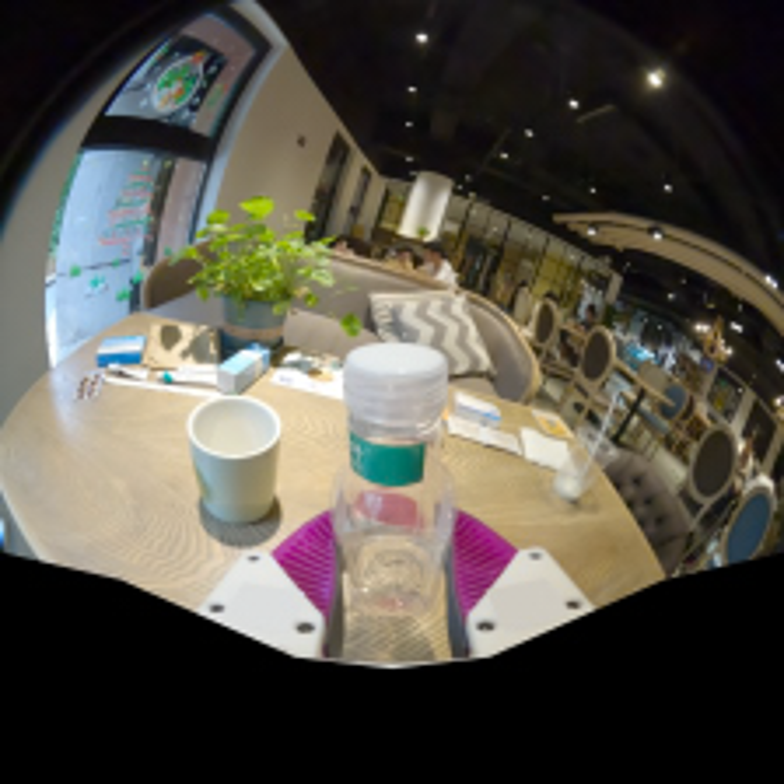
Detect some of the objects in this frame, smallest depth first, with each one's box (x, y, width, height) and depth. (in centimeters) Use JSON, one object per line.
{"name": "white cup", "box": [189, 396, 91, 129], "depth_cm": 27.5}
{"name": "clear glass with straw", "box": [553, 392, 67, 108], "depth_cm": 39.8}
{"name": "blue and white box", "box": [217, 343, 53, 53], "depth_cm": 43.2}
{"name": "green potted plant", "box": [172, 196, 188, 154], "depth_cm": 43.8}
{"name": "beige sofa", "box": [144, 256, 398, 146], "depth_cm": 125.3}
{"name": "patterned grey cushion", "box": [392, 298, 102, 80], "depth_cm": 130.7}
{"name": "patterned grey cushion", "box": [368, 290, 87, 53], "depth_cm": 138.9}
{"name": "round back chair", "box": [574, 326, 42, 66], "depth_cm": 204.4}
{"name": "round back chair", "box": [532, 301, 28, 53], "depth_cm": 268.0}

